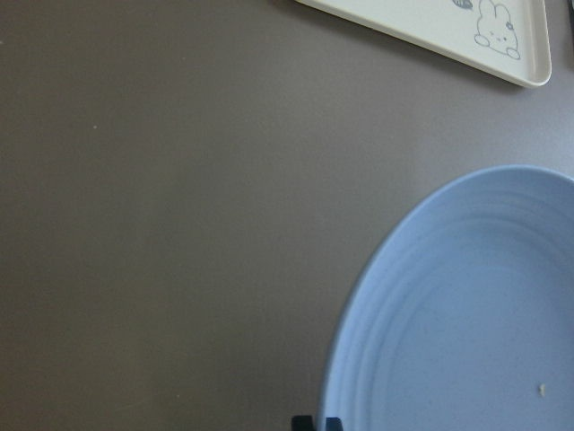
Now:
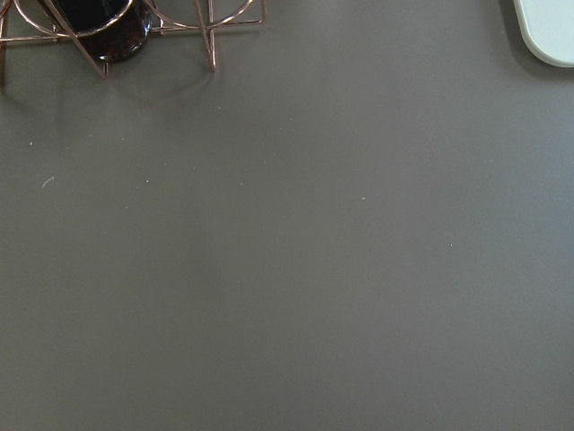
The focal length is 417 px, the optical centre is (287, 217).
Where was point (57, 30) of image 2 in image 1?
out of view
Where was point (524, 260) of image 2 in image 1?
[179, 169]
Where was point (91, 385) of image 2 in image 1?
out of view
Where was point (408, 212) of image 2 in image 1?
[52, 74]
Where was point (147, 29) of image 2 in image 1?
out of view
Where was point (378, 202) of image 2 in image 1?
[16, 50]
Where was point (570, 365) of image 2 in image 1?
[191, 294]
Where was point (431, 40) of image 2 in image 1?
out of view
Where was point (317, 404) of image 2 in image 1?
out of view
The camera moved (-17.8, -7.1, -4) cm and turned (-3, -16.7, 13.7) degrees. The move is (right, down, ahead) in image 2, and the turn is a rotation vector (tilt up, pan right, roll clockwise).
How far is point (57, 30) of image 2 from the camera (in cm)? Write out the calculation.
Match in image 1: out of view, so can't triangulate
Estimated depth ≈ 34.9 cm
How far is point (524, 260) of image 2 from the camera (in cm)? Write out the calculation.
Match in image 1: (179, 169)
Lens distortion: small
With the camera's turn undone = (179, 169) rotated by (3, 16.7, -13.7) degrees = (291, 161)
Shift in x = 291 − 524 = -233 px
Pixels from centre = 291 − 287 = 4 px
Depth = (focal length × move right − pixels from centre × move ahead) / shift = (417 × (-17.8) − 4 × (-4)) / (-233) = (-7422.6 − (-16)) / (-233) = -7406.6 / (-233) = 31.8 cm
